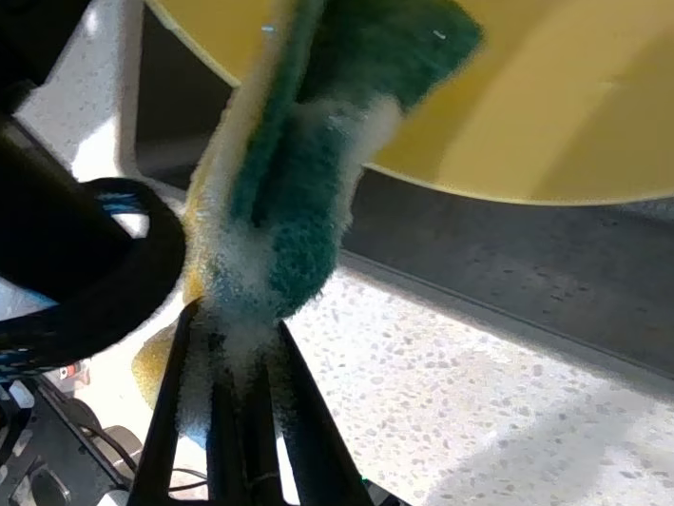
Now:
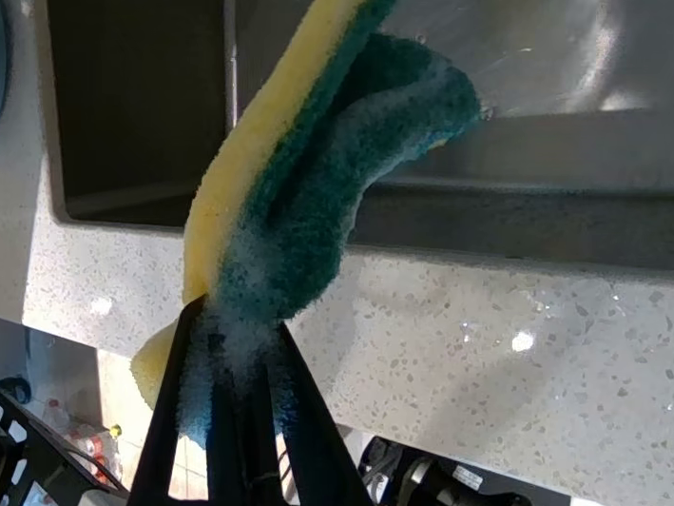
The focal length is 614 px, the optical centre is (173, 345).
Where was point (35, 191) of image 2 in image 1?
[93, 126]
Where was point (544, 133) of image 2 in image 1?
out of view
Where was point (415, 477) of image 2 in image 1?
hidden
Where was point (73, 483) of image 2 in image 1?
[92, 474]
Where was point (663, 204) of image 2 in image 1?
out of view
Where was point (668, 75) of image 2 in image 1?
out of view
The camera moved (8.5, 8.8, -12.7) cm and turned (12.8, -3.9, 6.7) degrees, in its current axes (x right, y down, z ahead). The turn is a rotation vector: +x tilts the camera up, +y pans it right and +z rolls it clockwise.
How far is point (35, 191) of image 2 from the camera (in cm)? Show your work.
In image 1: (93, 126)
Lens distortion: small
Without the rotation = (93, 126) rotated by (-12.8, 3.9, -6.7) degrees = (122, 280)
Shift in y = 280 - 191 = 89 px
Pixels from centre = 280 - 345 = -65 px
Depth = (focal length * move down - pixels from centre * move ahead) / shift = (614 * 8.8 - (-65) * (-12.7)) / 89 = (5403.2 - 825.5) / 89 = 4577.7 / 89 = 51.4 cm
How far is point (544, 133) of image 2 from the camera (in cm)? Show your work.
In image 1: out of view, so can't triangulate
Estimated depth ≈ 41.1 cm
